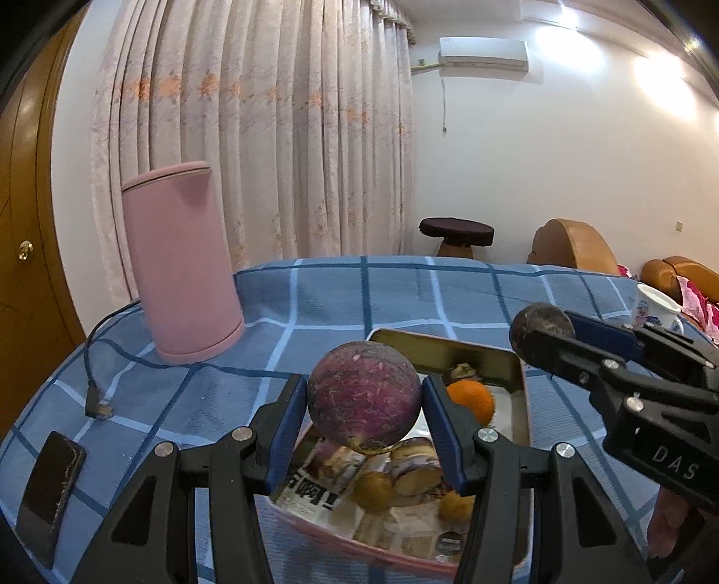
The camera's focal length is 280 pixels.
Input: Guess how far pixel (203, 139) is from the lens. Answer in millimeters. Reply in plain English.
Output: From where the picture was taken, pixel (203, 139) is about 722mm away.
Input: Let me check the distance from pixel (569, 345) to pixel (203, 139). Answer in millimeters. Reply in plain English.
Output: The distance from pixel (569, 345) to pixel (203, 139) is 1096mm.
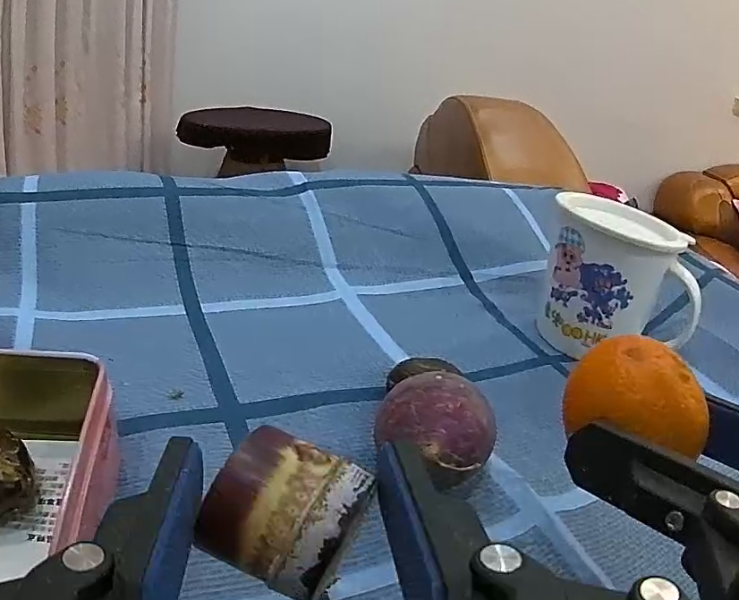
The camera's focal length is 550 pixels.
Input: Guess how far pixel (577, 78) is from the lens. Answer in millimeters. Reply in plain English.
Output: From where the picture was taken, pixel (577, 78) is about 2311mm away.
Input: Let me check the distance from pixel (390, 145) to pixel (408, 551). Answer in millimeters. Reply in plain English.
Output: The distance from pixel (390, 145) to pixel (408, 551) is 2543mm.
